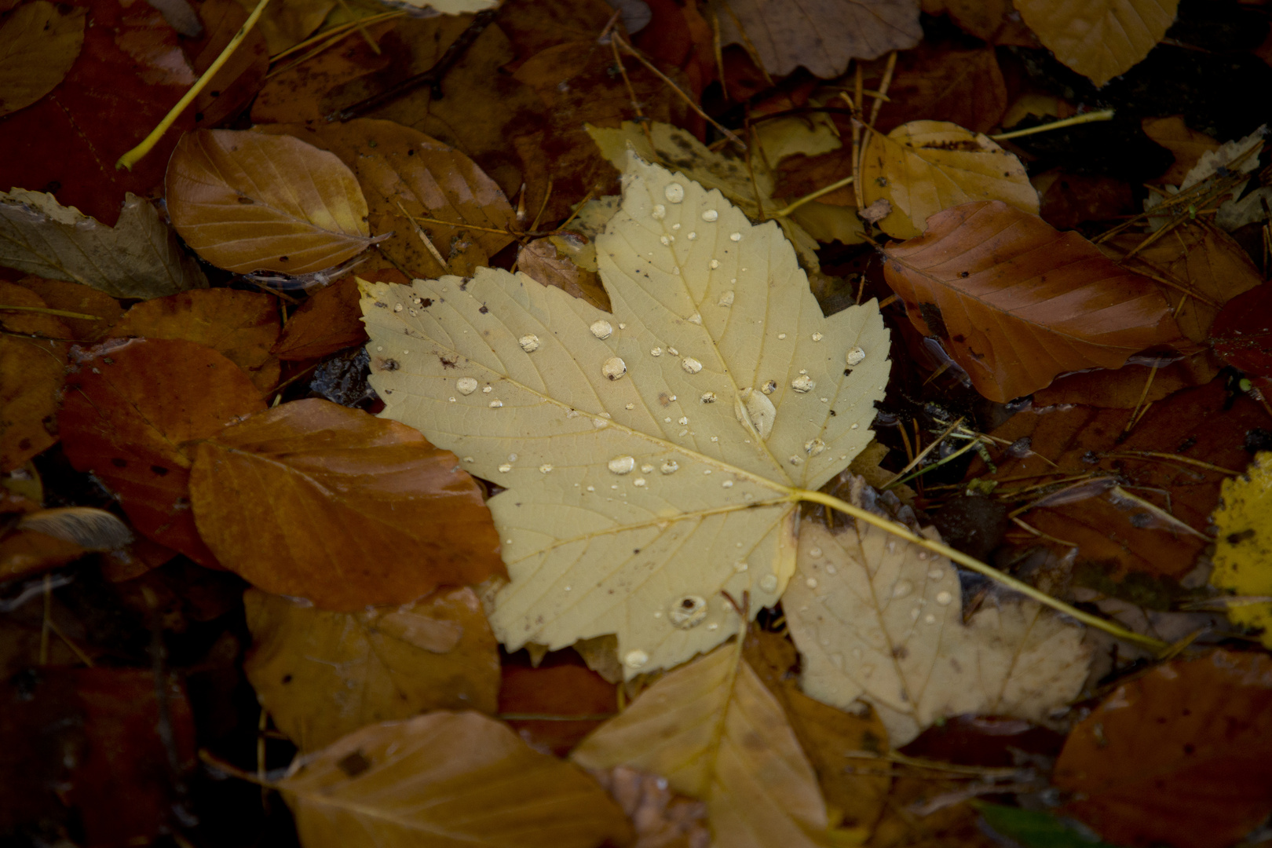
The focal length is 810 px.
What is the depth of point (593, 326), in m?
0.18
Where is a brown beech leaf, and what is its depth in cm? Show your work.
Pixel: (340, 509)
Edges: (192, 476), (498, 542)
Apparent size = sqrt((498 - 192)**2 + (542 - 476)**2) = 313 px
Real size ~ 6.5 cm
Depth = focal length * real size / apparent size = 810 * 6.5 / 313 = 16.8 cm
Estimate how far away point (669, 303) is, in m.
0.18
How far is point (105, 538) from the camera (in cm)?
17.1
